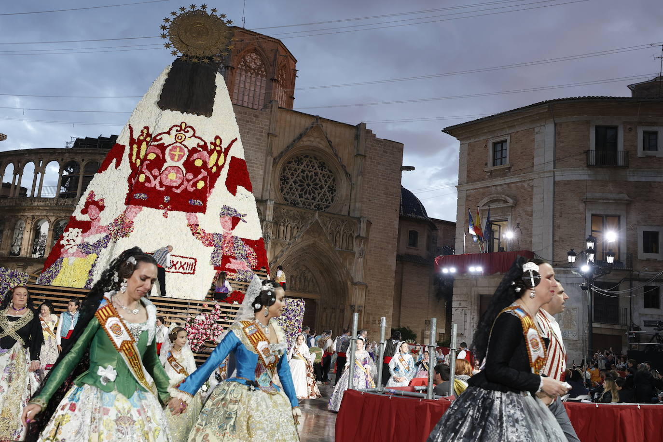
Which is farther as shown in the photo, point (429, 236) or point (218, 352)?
point (429, 236)

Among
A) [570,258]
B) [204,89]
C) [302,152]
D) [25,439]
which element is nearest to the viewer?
[25,439]

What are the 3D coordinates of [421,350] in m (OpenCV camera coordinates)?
(2.37, 3.42, 16.06)

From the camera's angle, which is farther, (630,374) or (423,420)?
(630,374)

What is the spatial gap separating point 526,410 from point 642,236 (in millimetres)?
22708

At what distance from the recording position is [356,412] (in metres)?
7.22

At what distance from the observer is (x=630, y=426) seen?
6.72 meters

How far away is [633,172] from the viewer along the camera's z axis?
77.2ft

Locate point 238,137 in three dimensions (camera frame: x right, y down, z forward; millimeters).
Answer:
(-2245, -2012, 14688)

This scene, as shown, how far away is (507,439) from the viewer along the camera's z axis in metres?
3.04

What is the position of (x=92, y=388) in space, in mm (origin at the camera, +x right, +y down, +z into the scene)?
(-1387, 970, 3525)

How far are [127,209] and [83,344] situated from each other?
387 inches

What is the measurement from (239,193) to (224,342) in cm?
988

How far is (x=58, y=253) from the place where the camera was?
42.4ft

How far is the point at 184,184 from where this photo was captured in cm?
1351

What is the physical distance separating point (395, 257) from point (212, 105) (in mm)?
17451

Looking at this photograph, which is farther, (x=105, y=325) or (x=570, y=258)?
(x=570, y=258)

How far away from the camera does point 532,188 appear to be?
24562 mm

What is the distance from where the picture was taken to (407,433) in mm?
6465

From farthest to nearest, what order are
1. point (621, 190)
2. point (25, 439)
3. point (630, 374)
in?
point (621, 190) → point (630, 374) → point (25, 439)

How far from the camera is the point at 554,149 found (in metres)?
24.3

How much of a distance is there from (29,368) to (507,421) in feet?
20.4

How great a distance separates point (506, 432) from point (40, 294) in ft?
33.5
